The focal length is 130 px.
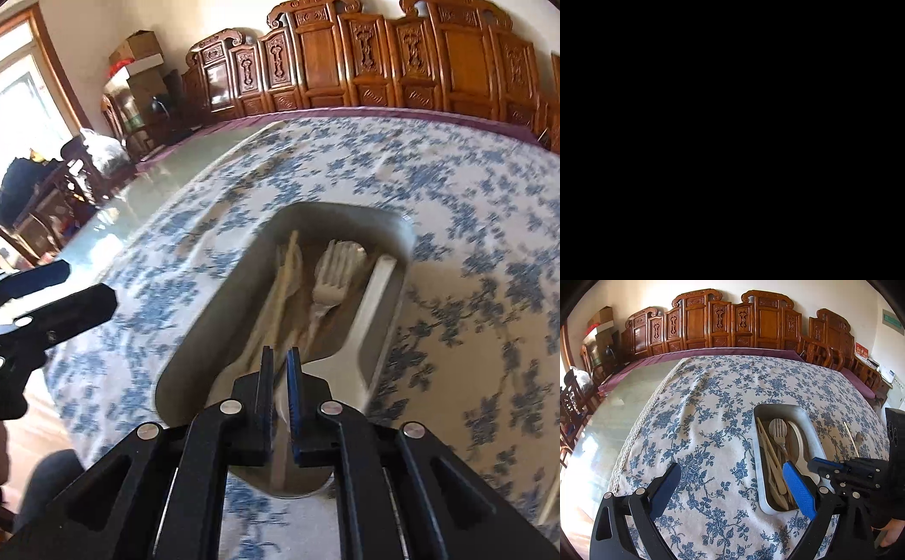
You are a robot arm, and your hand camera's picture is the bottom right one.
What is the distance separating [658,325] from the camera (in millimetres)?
945

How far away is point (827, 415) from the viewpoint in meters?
0.330

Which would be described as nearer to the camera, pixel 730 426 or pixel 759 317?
pixel 730 426

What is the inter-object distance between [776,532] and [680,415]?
0.328 metres

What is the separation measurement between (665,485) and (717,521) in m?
0.142

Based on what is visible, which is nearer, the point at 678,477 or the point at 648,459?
the point at 678,477

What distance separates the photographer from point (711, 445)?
26.6 centimetres

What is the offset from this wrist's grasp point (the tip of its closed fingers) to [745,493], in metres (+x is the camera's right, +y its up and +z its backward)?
(0.022, -0.078, -0.071)

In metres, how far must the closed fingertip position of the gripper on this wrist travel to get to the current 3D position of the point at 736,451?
0.128

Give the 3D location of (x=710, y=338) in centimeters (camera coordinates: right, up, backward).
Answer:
(-21.7, 85.7, -106.5)

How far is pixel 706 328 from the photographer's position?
3.293ft

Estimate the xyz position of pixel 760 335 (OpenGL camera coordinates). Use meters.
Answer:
(0.272, 0.868, -1.030)

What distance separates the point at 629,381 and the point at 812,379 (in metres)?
0.897

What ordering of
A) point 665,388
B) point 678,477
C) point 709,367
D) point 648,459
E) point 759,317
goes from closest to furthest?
1. point 678,477
2. point 648,459
3. point 665,388
4. point 709,367
5. point 759,317

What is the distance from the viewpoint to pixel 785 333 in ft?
3.228

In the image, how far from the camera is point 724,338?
106.9 centimetres

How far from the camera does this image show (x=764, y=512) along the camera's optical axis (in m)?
0.177

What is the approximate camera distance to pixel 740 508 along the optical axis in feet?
0.605

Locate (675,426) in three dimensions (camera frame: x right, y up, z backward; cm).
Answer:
(-13.7, -0.1, -29.6)

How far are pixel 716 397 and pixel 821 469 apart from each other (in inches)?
12.55

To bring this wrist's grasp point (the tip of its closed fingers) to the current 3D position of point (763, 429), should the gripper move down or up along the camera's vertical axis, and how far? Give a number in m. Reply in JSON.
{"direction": "up", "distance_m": 0.030}

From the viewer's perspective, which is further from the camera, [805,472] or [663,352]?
[663,352]

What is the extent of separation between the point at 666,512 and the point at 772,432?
0.259m

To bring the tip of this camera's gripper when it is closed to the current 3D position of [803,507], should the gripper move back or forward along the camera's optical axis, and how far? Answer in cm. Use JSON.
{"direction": "back", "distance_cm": 6.3}

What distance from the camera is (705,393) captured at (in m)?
0.385

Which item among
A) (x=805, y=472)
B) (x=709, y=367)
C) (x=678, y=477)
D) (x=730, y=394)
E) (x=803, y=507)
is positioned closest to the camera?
(x=803, y=507)

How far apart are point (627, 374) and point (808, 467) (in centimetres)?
92.9
